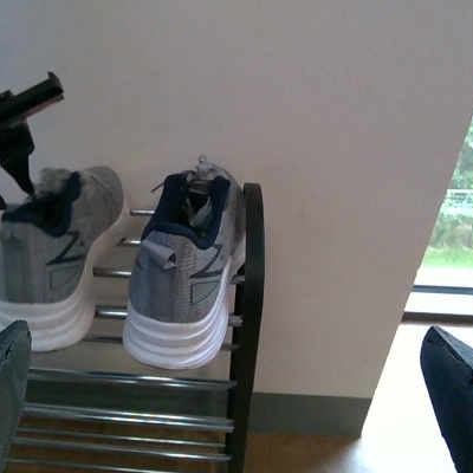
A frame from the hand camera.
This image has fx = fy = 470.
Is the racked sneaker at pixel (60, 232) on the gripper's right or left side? left
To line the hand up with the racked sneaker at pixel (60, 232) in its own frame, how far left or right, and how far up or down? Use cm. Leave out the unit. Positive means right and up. -10.9, -11.6
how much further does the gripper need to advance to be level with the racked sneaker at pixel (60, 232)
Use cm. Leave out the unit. 24.5
